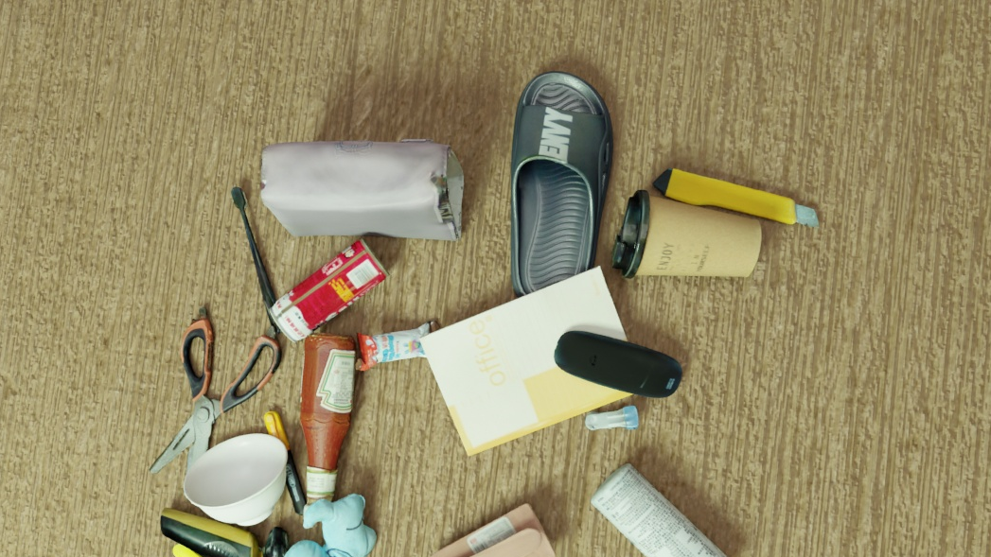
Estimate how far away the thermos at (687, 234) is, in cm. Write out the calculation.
Edges: (620, 229), (757, 264)
True size parallel to the image plane ~ 14.6 cm
Size in the image = sqrt((757 - 620)**2 + (264 - 229)**2) = 141 px
Focal length ~ 870 px
Depth = focal length * true size / size in the image = 870 * 14.6 / 141 = 90.1 cm
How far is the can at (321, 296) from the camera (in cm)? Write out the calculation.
Edges: (278, 329), (375, 256)
True size parallel to the image plane ~ 13.6 cm
Size in the image = sqrt((375 - 278)**2 + (329 - 256)**2) = 121 px
Depth = focal length * true size / size in the image = 870 * 13.6 / 121 = 97.8 cm
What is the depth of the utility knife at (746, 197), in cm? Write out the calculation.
Edges: (655, 180), (818, 220)
True size parallel to the image plane ~ 18.0 cm
Size in the image = sqrt((818 - 655)**2 + (220 - 180)**2) = 168 px
Depth = focal length * true size / size in the image = 870 * 18.0 / 168 = 93.2 cm
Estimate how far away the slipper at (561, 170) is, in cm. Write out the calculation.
Edges: (564, 72), (557, 282)
True size parallel to the image plane ~ 22.6 cm
Size in the image = sqrt((564 - 557)**2 + (282 - 72)**2) = 210 px
Depth = focal length * true size / size in the image = 870 * 22.6 / 210 = 93.6 cm
